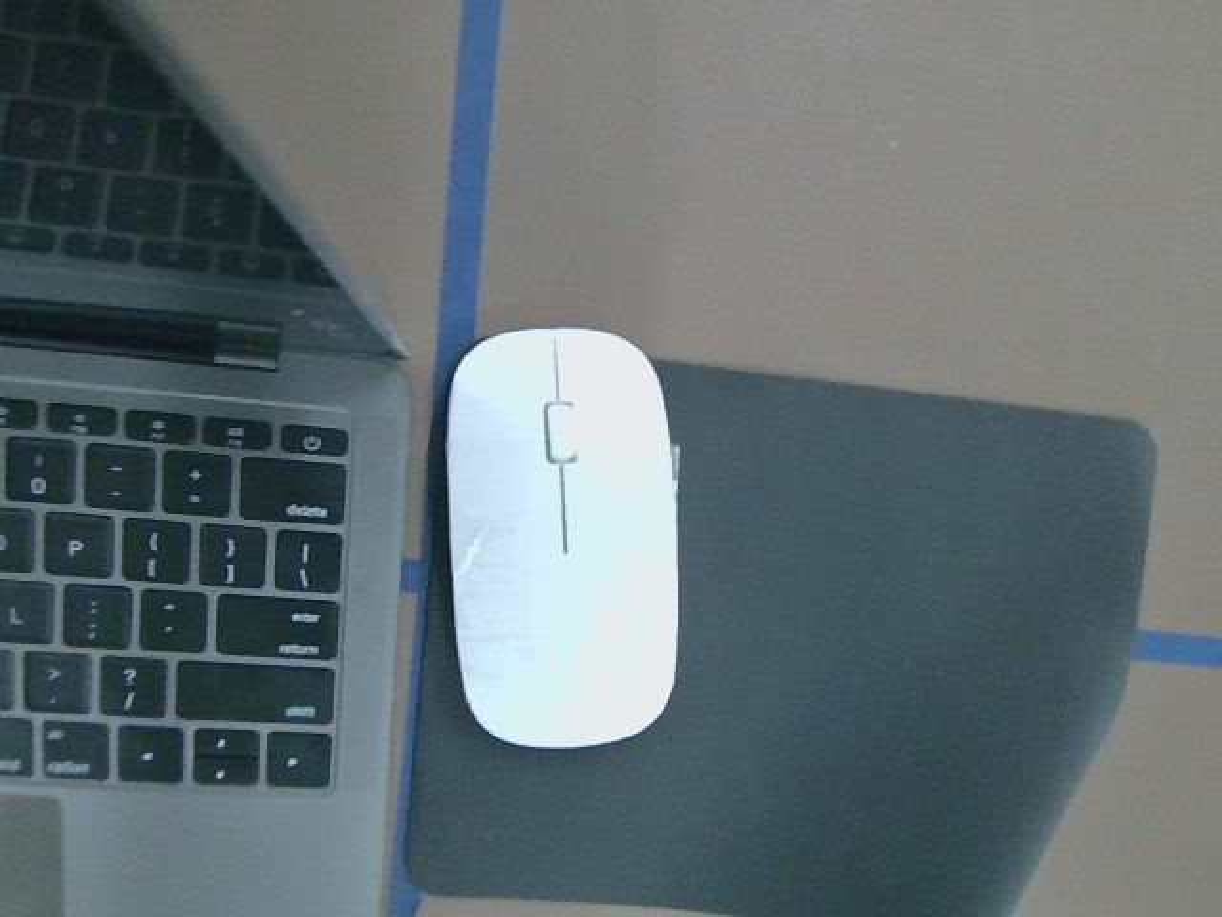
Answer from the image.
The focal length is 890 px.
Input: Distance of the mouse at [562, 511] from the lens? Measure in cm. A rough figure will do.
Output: ~24 cm
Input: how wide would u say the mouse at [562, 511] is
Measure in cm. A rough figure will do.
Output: ~6 cm
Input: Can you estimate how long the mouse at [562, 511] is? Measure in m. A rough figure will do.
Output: ~0.12 m
